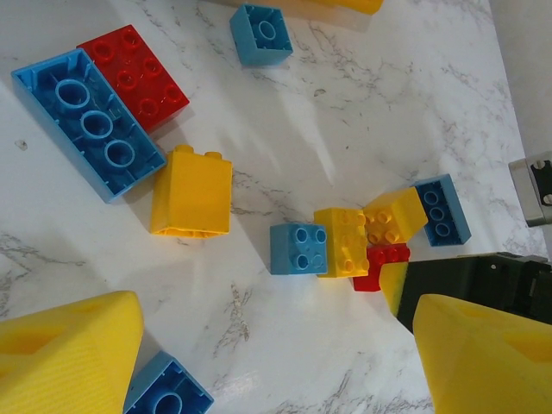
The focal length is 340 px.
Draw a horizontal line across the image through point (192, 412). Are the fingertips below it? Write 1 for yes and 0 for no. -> 0.
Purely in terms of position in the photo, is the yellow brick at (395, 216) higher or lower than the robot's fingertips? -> Higher.
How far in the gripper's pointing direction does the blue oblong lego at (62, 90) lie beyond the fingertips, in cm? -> 8.5 cm.
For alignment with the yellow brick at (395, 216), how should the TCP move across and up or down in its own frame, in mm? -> Right 86 mm, down 57 mm.
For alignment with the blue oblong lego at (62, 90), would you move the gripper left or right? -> Left.
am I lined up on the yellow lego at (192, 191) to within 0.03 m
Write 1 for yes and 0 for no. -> 0
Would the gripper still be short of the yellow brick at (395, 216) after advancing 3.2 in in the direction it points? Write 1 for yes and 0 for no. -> 1
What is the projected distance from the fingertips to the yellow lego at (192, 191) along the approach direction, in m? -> 0.076 m.
